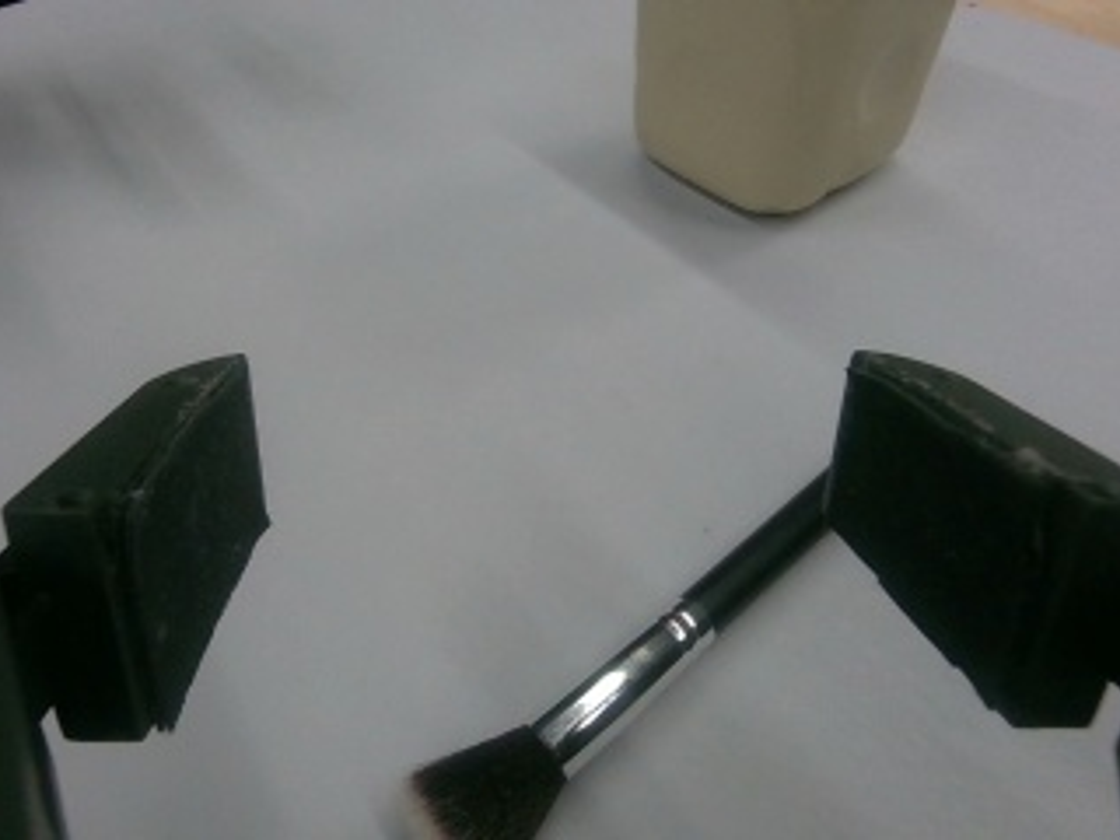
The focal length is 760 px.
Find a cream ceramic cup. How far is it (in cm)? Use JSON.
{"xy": [778, 78], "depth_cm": 22.6}
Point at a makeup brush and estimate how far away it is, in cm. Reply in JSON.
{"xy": [481, 796], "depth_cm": 14.3}
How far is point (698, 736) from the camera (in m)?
0.16
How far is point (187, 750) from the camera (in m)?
0.17
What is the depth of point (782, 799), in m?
0.15
